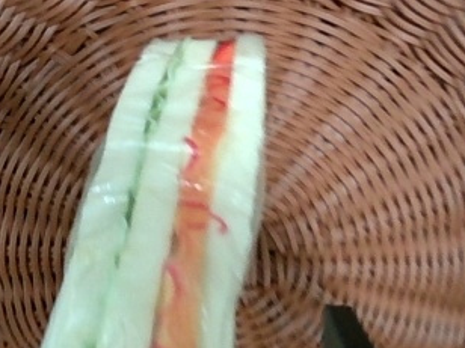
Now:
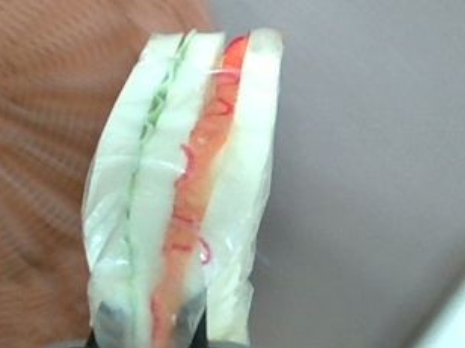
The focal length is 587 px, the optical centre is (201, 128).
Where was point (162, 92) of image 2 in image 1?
moved
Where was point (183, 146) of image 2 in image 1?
moved
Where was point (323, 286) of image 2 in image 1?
out of view
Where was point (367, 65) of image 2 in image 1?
out of view
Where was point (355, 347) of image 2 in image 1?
out of view
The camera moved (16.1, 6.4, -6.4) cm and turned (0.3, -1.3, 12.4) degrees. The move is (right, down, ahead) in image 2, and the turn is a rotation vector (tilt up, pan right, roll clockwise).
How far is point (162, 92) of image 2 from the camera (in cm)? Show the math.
In image 1: it moved, so can't triangulate
Estimated depth ≈ 16.4 cm
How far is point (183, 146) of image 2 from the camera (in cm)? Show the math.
In image 1: it moved, so can't triangulate
Estimated depth ≈ 14.8 cm
